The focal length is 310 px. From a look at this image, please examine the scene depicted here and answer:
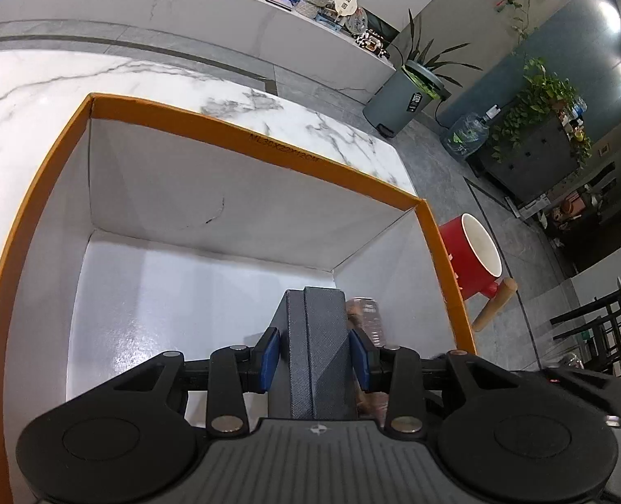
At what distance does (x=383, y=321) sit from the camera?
0.209 meters

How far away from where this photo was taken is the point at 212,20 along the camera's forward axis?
1.061 metres

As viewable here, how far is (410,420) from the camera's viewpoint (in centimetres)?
5.8

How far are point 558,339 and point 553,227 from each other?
2.372 meters

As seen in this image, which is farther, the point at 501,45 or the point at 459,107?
the point at 459,107

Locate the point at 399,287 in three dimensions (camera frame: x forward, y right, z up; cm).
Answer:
(20.4, 6.2, -2.4)

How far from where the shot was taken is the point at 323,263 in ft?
0.861

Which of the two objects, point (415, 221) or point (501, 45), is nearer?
point (415, 221)

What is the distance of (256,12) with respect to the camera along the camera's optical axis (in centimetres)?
107.4

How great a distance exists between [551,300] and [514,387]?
2.912m

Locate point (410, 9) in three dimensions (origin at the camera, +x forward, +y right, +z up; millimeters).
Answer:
(1283, 568, 1430)

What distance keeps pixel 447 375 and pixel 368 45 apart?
1.755 meters

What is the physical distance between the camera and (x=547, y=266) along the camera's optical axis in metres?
2.486

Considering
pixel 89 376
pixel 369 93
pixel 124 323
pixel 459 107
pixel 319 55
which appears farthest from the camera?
pixel 459 107

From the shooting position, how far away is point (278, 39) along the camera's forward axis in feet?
4.035

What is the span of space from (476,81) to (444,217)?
1.246m

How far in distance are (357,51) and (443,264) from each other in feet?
5.165

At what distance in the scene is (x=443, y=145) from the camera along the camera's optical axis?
212.9 centimetres

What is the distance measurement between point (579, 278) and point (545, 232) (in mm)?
814

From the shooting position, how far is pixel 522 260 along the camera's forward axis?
1970 millimetres

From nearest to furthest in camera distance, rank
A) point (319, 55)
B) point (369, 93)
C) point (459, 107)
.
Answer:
point (319, 55)
point (369, 93)
point (459, 107)

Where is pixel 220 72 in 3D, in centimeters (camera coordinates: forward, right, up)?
(108.3, -38.4, 76.0)

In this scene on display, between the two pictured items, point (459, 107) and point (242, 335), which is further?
point (459, 107)
